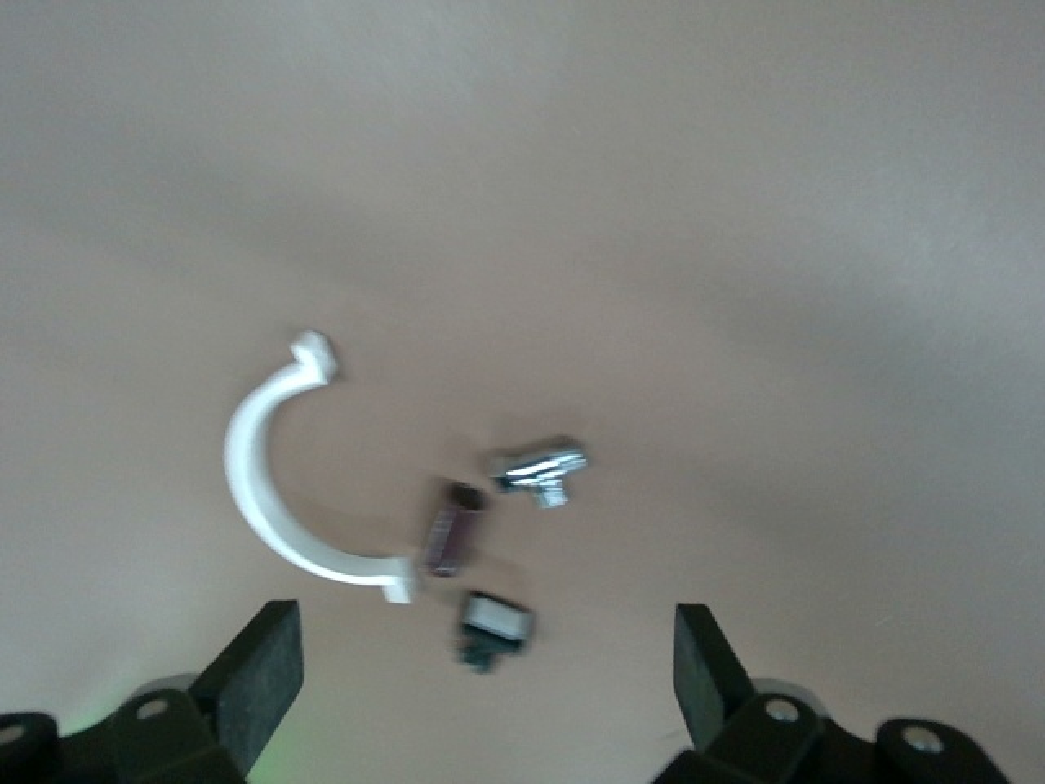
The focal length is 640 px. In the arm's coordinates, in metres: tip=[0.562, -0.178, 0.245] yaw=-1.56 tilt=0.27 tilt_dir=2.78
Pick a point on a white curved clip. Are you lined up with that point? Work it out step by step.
White curved clip: pixel (263, 481)
Going straight down, the gripper lands at: (550, 364)
Error right in the image: about -0.206 m
Error up in the image: about -0.090 m
Image right, in the arm's axes = (cos(yaw), sin(yaw)) = (cos(-1.56), sin(-1.56)) = (0.011, -1.000)
Image up, in the arm's axes = (-sin(yaw), cos(yaw)) = (1.000, 0.011)
Move = error right * image right + error up * image up = -0.206 * (0.011, -1.000) + (-0.090) * (1.000, 0.011) = (-0.092, 0.205) m
Goal = tip + move = (0.562, -0.178) + (-0.092, 0.205) = (0.470, 0.027) m
Length of the move = sqrt((-0.092)^2 + 0.205^2) = 0.225 m
Lined up (within 0.02 m)? 0.225 >= 0.02, so no
